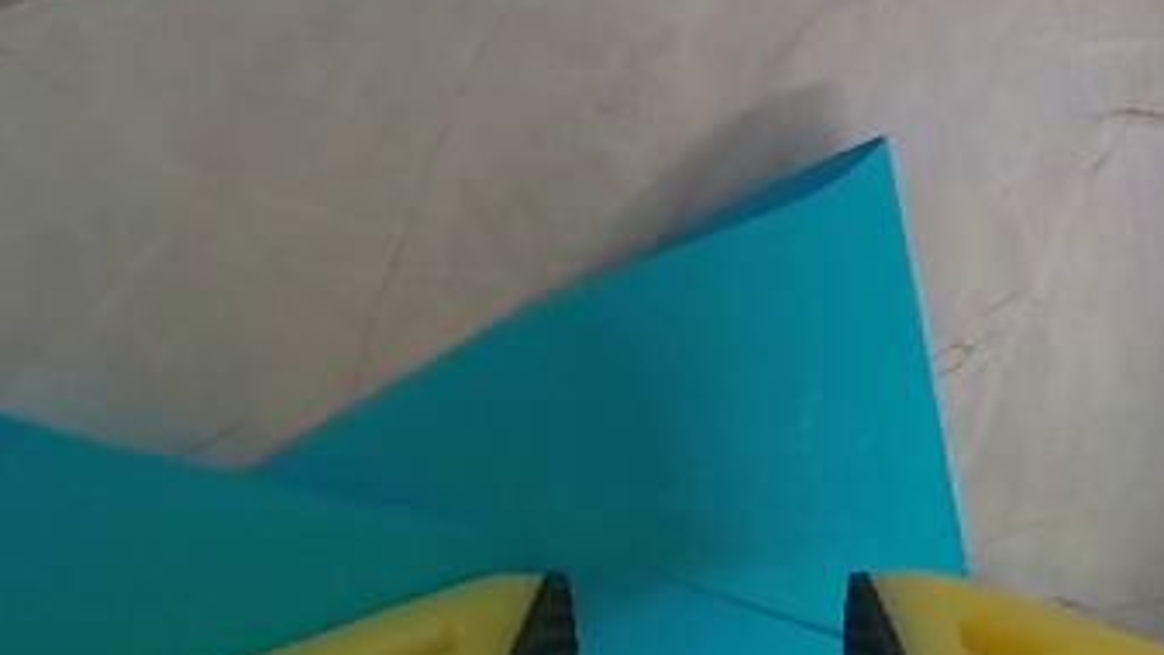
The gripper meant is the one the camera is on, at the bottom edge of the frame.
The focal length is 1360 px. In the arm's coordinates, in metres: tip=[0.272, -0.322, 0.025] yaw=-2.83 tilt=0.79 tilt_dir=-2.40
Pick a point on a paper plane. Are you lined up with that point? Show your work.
Paper plane: at (683, 436)
Spot straight below the gripper: (642, 605)
Error right in the picture ≈ 0.004 m
Error up in the picture ≈ 0.012 m
Picture right, in the arm's axes = (cos(yaw), sin(yaw)) = (cos(-2.83), sin(-2.83)) = (-0.952, -0.307)
Picture up, in the arm's axes = (-sin(yaw), cos(yaw)) = (0.307, -0.952)
Move = error right × picture right + error up × picture up = 0.004 × (-0.952, -0.307) + 0.012 × (0.307, -0.952) = (0.000, -0.013) m
New position = tip + move = (0.272, -0.322) + (0.000, -0.013) = (0.272, -0.335) m
Distance to move = √(0.000² + (-0.013)²) = 0.013 m
Lined up (within 0.02 m)? 0.013 < 0.02, so yes
